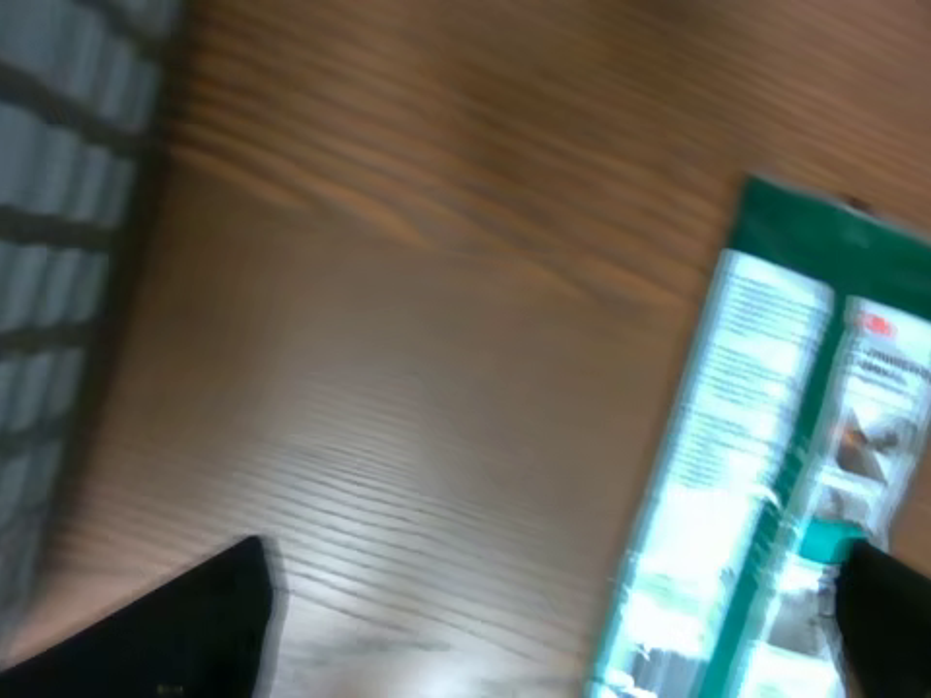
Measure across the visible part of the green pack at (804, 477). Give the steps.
True size: about 12.4 cm
Edge pixels: (665, 433), (896, 506)
Size in pixels = sqrt((896 - 665)^2 + (506 - 433)^2) = 242 px
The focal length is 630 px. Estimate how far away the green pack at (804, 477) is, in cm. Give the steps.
Distance = focal length * true size / size in pixels = 630 * 12.4 / 242 = 32.3 cm
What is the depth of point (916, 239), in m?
0.323
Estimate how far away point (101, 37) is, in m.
0.192
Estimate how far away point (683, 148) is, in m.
0.306
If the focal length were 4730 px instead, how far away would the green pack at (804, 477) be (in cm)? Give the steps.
Distance = focal length * true size / size in pixels = 4730 * 12.4 / 242 = 242.4 cm
